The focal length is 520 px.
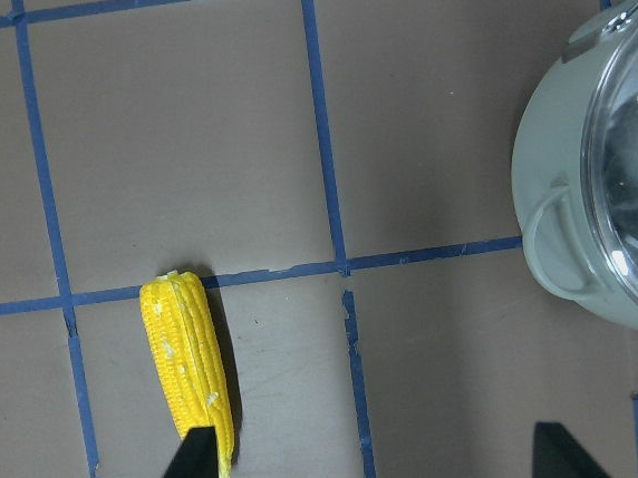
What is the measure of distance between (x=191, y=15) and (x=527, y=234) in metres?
0.317

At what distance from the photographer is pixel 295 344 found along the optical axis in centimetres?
44.5

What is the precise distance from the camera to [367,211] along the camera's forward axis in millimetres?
436

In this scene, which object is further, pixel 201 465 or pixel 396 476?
pixel 396 476

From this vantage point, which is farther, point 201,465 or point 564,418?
point 564,418

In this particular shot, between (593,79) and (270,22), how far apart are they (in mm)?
253

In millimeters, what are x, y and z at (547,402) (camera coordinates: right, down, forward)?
(198, 143, 441)

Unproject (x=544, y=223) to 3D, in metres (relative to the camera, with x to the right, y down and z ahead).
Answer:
(0.148, -0.010, 0.335)

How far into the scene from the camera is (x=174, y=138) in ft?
1.433

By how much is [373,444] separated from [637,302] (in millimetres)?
249

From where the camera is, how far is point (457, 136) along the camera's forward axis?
1.410 ft

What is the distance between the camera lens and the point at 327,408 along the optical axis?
17.59 inches

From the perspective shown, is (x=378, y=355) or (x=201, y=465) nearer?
(x=201, y=465)

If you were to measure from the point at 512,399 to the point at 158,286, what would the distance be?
12.28 inches

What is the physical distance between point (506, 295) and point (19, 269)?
41.8 centimetres

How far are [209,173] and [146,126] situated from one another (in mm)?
64

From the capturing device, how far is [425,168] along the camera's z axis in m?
0.432

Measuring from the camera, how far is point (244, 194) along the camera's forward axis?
438 mm

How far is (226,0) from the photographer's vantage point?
42.9 cm

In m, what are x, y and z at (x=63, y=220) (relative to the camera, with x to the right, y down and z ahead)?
(-0.217, -0.016, 0.444)

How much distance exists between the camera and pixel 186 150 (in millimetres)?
437
